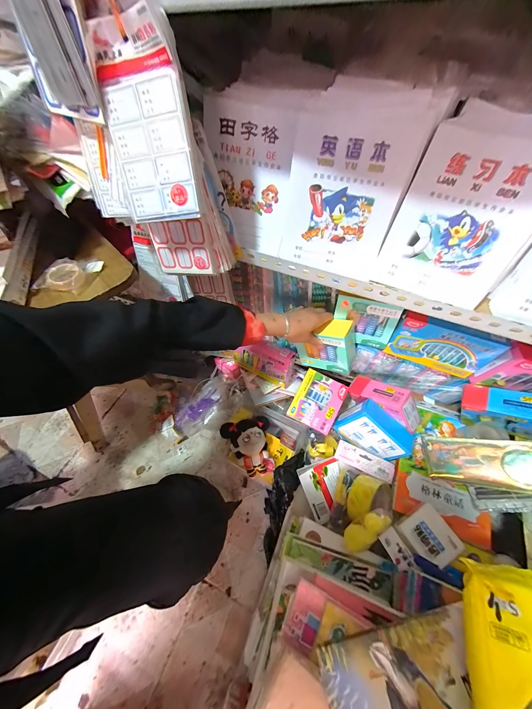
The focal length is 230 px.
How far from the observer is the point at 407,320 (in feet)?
1.43

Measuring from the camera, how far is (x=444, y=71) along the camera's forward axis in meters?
0.27

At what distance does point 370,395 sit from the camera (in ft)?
1.69

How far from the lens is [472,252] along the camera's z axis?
31.9cm

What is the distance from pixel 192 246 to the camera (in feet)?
1.16

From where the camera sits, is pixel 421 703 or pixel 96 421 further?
pixel 96 421

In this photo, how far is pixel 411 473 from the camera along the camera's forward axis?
495mm

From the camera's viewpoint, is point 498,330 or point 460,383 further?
point 460,383

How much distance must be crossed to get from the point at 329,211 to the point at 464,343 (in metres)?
0.34

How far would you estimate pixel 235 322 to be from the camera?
352mm

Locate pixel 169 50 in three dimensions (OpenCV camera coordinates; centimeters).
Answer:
(-9.3, -29.2, 22.3)

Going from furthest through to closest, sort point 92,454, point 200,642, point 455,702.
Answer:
point 92,454
point 200,642
point 455,702

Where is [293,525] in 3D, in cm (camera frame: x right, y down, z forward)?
(5.7, 35.2, 47.9)

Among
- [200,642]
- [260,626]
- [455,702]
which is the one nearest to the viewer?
[455,702]

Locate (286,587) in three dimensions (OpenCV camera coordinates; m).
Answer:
(0.033, 0.375, 0.374)

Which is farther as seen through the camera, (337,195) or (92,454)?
(92,454)

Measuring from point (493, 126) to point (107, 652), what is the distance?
3.658ft

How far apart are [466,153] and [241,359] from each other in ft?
1.79

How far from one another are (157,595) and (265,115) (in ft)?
2.03

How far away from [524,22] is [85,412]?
952 millimetres

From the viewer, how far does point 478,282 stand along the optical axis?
0.33m

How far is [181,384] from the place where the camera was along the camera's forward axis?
0.81m

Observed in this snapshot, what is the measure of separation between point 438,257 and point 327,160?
21.0cm
